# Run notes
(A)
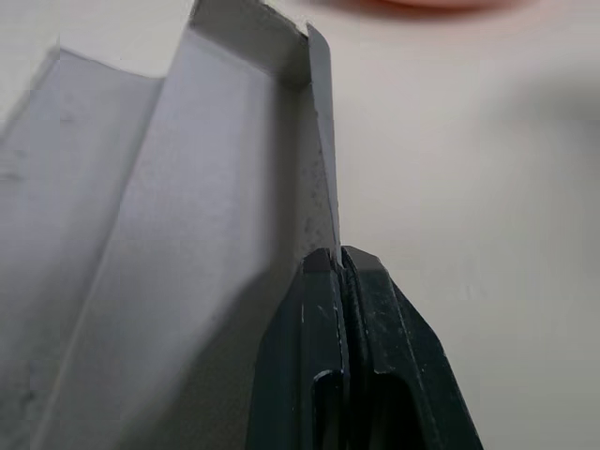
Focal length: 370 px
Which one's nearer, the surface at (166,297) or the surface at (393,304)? The surface at (393,304)
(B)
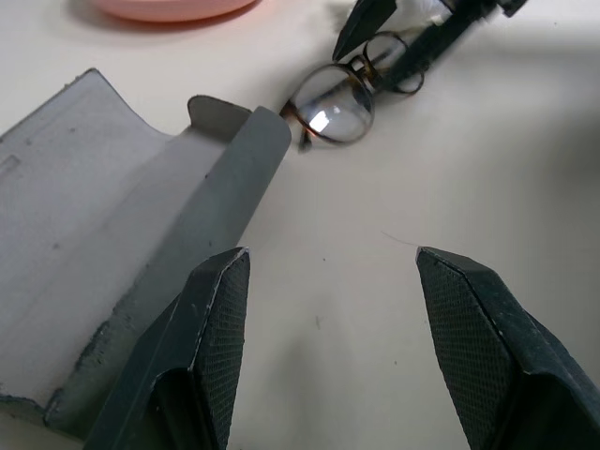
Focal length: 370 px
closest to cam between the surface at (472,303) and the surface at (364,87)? The surface at (472,303)
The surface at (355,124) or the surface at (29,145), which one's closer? The surface at (29,145)
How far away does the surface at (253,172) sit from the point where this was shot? 16.0 centimetres
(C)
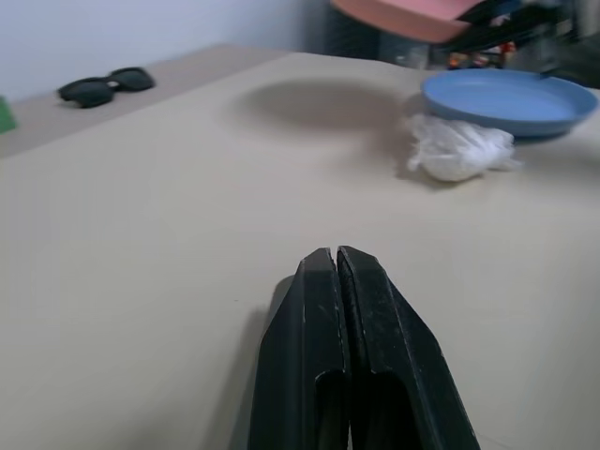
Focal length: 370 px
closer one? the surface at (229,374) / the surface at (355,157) The surface at (229,374)
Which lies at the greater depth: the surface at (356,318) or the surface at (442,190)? The surface at (442,190)
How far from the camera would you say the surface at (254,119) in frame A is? 13.5 centimetres
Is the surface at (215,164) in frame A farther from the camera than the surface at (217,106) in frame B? No
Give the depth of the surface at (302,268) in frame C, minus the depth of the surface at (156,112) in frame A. -4.2 centimetres
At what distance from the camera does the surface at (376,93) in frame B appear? 23.0 centimetres
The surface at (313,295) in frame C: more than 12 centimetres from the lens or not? No
